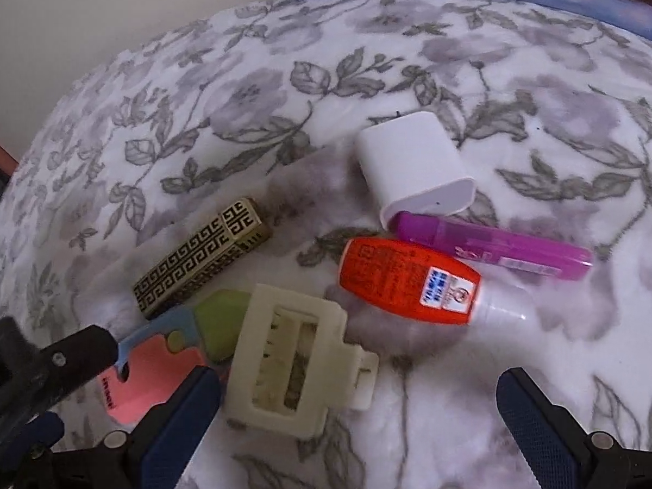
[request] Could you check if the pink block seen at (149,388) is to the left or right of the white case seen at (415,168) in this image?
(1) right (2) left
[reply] 2
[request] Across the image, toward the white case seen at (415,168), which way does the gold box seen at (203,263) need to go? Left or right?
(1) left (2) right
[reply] 2
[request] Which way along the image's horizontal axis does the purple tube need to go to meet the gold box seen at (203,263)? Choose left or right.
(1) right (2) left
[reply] 2
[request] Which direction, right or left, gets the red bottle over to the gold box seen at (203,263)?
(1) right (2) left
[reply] 2
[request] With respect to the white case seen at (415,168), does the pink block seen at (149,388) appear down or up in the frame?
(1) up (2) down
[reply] 2
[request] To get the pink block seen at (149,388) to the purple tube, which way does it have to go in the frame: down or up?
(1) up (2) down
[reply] 1
